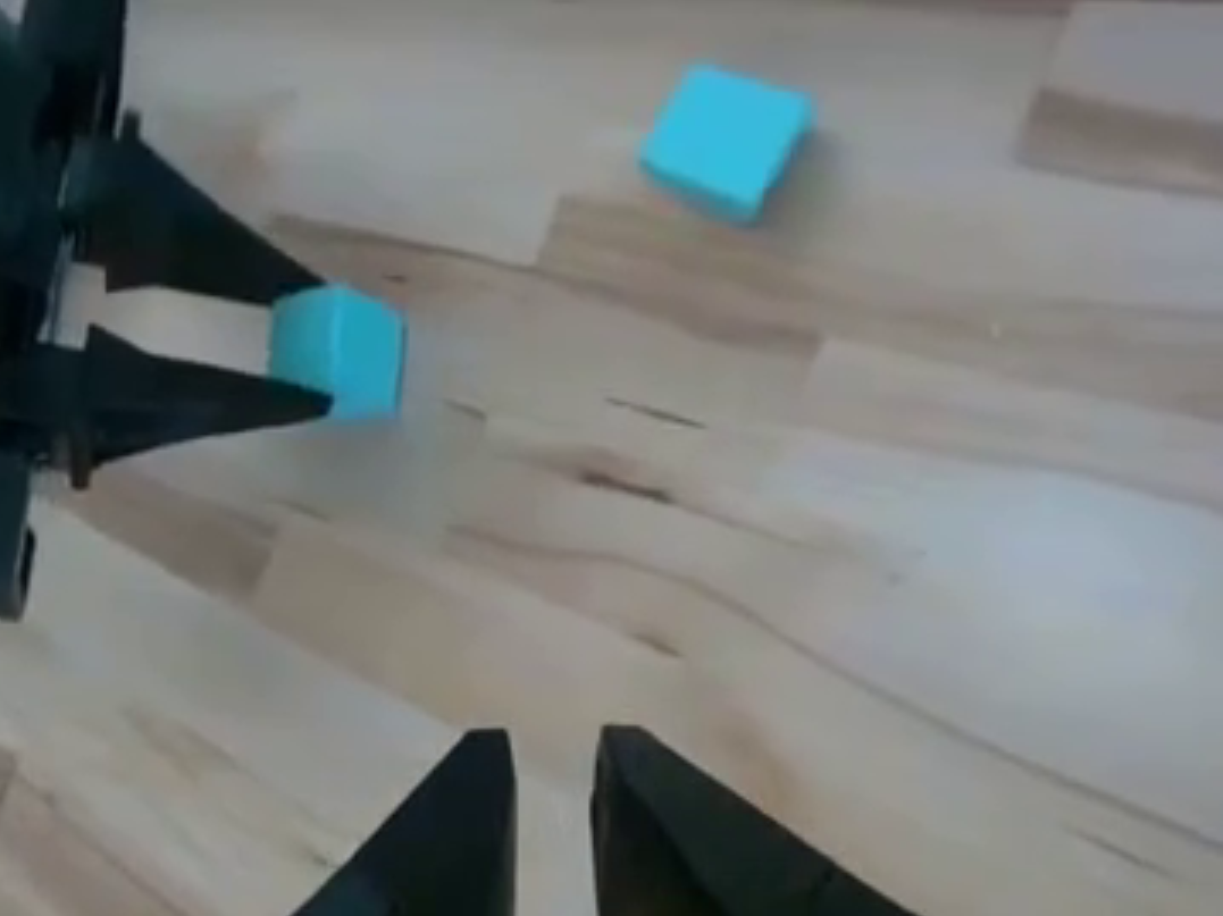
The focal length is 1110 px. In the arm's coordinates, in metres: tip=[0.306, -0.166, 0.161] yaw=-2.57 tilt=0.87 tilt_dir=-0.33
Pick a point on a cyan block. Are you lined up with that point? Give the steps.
Cyan block: at (734, 120)
Where the gripper would land, going straight down: (954, 853)
Error right in the picture: about -0.025 m
Error up in the picture: about 0.180 m
Picture right, in the arm's axes = (cos(yaw), sin(yaw)) = (cos(-2.57), sin(-2.57)) = (-0.841, -0.541)
Picture up, in the arm's axes = (-sin(yaw), cos(yaw)) = (0.541, -0.841)
Move = error right * picture right + error up * picture up = -0.025 * (-0.841, -0.541) + 0.180 * (0.541, -0.841) = (0.118, -0.138) m
Target = tip + move = (0.306, -0.166) + (0.118, -0.138) = (0.424, -0.304) m
Length of the move = sqrt(0.118^2 + (-0.138)^2) = 0.182 m
Lined up (within 0.02 m)? 0.182 >= 0.02, so no
